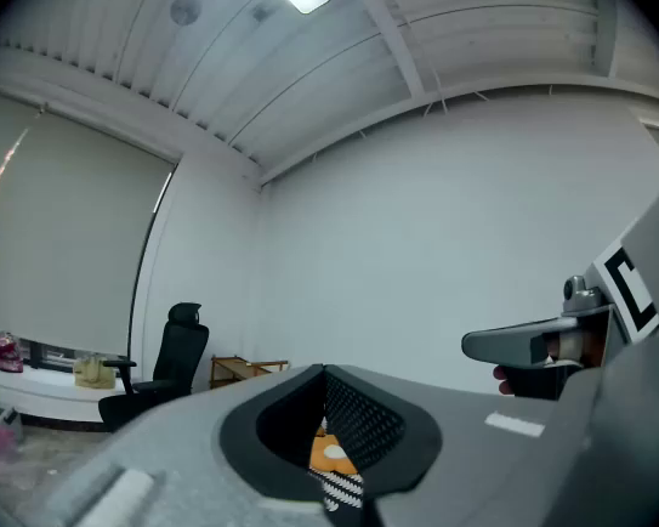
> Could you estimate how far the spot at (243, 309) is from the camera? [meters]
1.617 m
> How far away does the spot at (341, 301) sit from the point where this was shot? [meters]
1.169 m
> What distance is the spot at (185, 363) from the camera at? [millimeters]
813 mm
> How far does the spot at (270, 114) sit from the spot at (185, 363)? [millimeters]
2007 mm
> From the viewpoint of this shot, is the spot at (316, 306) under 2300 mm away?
yes
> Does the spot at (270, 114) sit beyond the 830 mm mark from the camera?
yes
